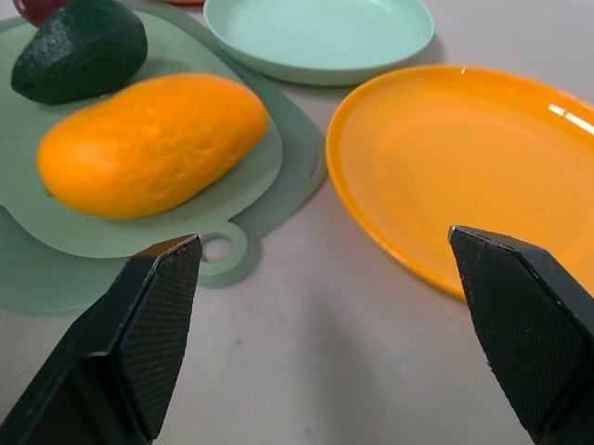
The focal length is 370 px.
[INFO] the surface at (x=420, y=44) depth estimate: 30 cm
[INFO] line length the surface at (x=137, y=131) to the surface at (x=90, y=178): 3 cm
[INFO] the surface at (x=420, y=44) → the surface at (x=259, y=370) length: 28 cm
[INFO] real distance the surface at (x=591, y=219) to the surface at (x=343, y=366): 17 cm
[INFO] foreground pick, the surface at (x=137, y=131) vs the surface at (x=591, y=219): the surface at (x=137, y=131)
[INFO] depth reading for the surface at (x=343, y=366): 15 cm
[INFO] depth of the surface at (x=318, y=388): 15 cm
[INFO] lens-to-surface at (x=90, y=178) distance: 15 cm
